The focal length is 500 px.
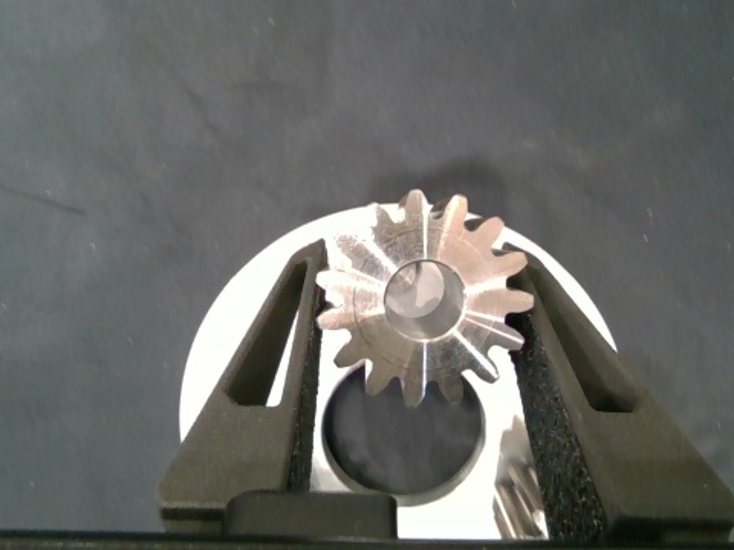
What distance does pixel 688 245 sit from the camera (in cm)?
15.3

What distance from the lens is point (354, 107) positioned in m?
0.149

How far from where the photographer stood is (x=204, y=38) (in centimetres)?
14.8

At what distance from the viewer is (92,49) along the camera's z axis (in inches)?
5.85

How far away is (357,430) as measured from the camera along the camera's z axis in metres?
0.158

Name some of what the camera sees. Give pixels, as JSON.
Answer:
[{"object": "smaller gear", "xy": [419, 298]}]

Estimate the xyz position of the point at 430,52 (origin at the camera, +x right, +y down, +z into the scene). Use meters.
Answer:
(0.019, -0.066, 0.147)

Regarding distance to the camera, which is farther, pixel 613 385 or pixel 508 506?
pixel 508 506

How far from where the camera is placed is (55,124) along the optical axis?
5.95 inches

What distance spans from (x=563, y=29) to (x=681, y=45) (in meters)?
0.036

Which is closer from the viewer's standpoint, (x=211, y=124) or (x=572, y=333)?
(x=572, y=333)

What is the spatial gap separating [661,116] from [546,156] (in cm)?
3.7

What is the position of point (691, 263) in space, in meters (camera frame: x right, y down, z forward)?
(0.102, -0.004, 0.153)

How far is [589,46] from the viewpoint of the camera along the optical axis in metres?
0.147

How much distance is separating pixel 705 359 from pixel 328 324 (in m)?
0.131

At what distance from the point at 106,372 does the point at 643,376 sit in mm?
172

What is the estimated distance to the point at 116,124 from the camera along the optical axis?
0.495ft
